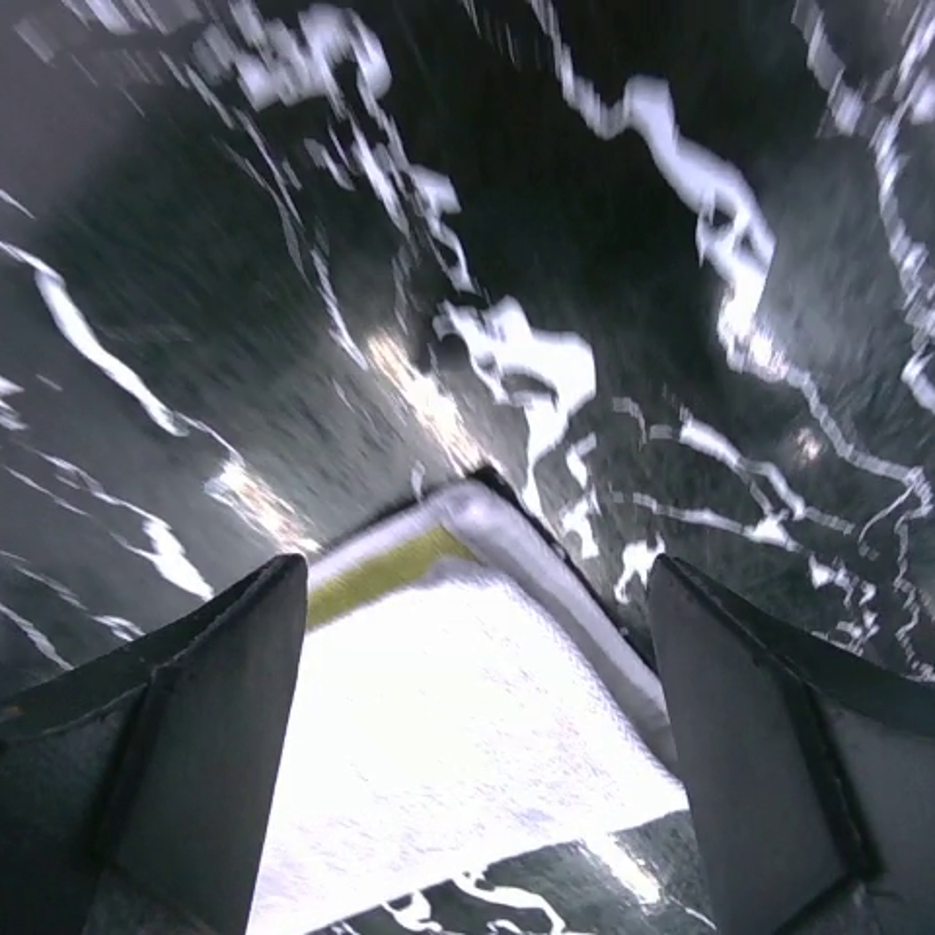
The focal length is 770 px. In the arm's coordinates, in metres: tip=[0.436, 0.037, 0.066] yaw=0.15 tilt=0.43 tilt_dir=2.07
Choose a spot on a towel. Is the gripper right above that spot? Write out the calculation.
Towel: pixel (458, 741)
Where the gripper would land: (509, 458)
Gap right in the image ≈ -0.017 m
Gap up in the image ≈ -0.104 m
Image right, in the arm's axes = (cos(yaw), sin(yaw)) = (cos(0.15), sin(0.15)) = (0.989, 0.149)
Image up, in the arm's axes = (-sin(yaw), cos(yaw)) = (-0.149, 0.989)
Move = gap right · image right + gap up · image up = -0.017 · (0.989, 0.149) + (-0.104) · (-0.149, 0.989) = (-0.001, -0.105) m
New position = tip + move = (0.436, 0.037) + (-0.001, -0.105) = (0.435, -0.068) m
Distance to move = √((-0.001)² + (-0.105)²) = 0.105 m
Lined up (within 0.02 m)? 0.105 ≥ 0.02, so no
